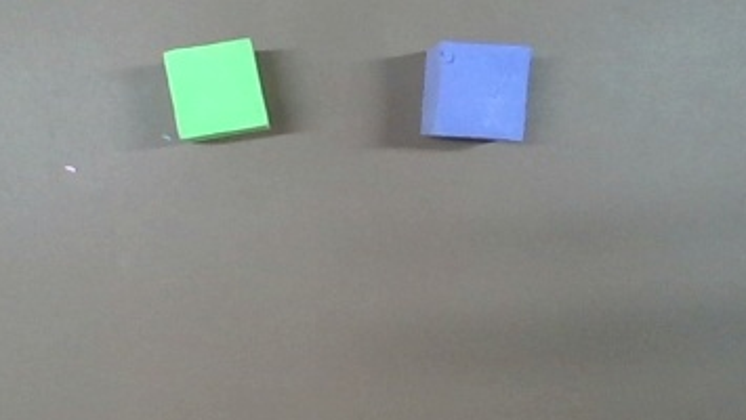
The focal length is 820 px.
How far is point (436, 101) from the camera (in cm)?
54.5
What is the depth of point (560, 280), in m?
0.607
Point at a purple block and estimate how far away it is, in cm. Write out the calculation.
Pixel: (473, 80)
Edges: (472, 137), (479, 45)
Size in pixels = √((479 - 472)² + (137 - 45)²) = 92 px
Real size ≈ 6.1 cm
Distance = focal length · real size / size in pixels = 820 · 6.1 / 92 = 54.4 cm
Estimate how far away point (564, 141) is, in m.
0.597
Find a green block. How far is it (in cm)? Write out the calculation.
Pixel: (213, 76)
Edges: (207, 45), (225, 135)
Size in pixels = √((225 - 207)² + (135 - 45)²) = 92 px
Real size ≈ 6.1 cm
Distance = focal length · real size / size in pixels = 820 · 6.1 / 92 = 54.4 cm
